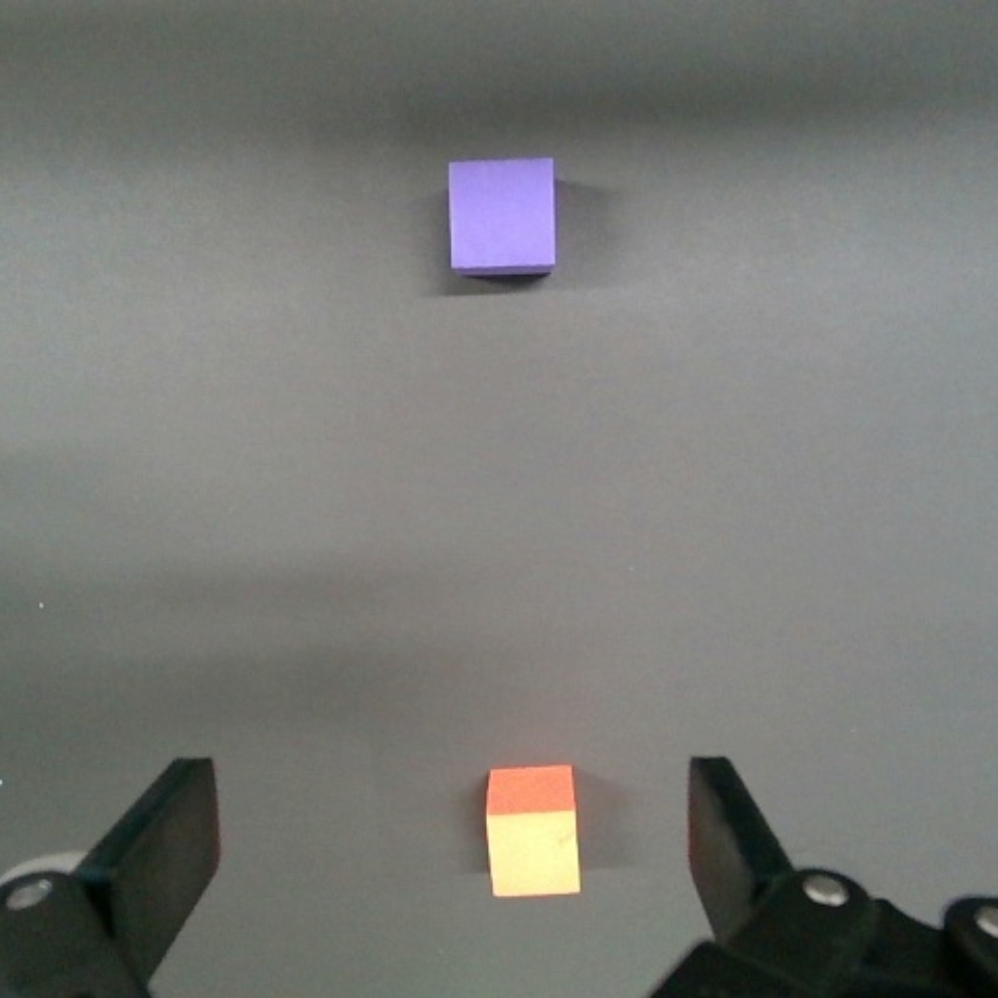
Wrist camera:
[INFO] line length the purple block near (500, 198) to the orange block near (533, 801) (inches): 15.4
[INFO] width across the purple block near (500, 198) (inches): 2.4
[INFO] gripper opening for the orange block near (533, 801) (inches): 2.3
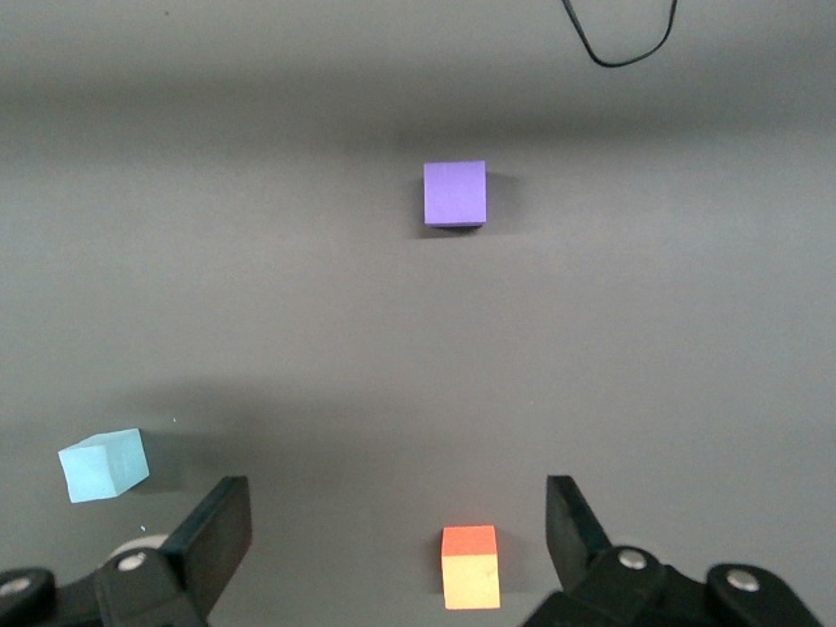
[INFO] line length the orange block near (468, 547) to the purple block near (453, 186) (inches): 15.4
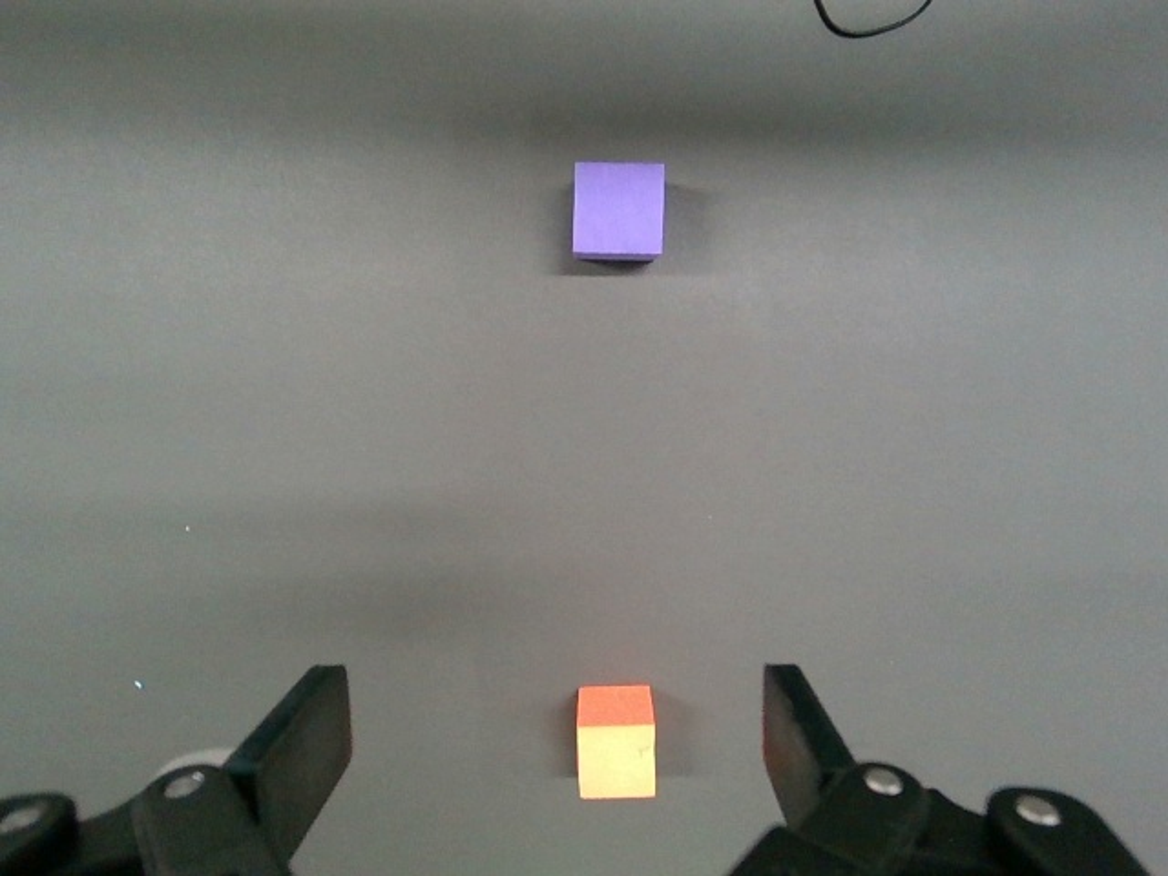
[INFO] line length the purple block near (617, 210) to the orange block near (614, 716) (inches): 15.0
